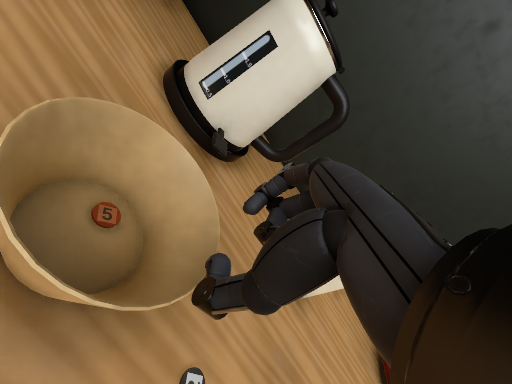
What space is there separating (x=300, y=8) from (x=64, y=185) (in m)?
0.300

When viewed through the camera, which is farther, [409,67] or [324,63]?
[409,67]

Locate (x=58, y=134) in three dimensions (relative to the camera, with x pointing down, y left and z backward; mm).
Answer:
(-34, 115, -139)

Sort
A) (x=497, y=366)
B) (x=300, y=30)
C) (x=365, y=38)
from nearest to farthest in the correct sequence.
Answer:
(x=497, y=366)
(x=300, y=30)
(x=365, y=38)

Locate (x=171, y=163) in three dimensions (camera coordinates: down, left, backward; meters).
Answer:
(-0.024, 0.070, -0.199)

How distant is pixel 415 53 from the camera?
19.93 inches

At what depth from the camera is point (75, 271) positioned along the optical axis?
0.155 m

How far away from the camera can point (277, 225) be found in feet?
0.458

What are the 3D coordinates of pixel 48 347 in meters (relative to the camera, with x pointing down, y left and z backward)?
(0.086, 0.115, -0.132)

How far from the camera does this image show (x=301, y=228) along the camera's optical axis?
3.18 inches

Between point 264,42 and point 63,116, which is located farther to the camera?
point 264,42

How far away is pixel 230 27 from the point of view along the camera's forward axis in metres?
0.575

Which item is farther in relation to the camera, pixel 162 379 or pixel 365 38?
pixel 365 38

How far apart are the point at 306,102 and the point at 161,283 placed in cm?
55.7

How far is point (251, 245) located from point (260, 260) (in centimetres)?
26.6

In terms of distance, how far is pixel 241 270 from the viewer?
0.304m

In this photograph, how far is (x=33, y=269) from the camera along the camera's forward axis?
88 mm

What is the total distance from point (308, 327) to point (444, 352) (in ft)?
1.307

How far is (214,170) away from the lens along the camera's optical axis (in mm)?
356

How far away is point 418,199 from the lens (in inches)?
24.37

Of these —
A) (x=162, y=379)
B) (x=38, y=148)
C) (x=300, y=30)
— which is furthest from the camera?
(x=300, y=30)

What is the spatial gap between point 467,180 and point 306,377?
1.902 feet

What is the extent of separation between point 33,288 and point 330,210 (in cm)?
15.8
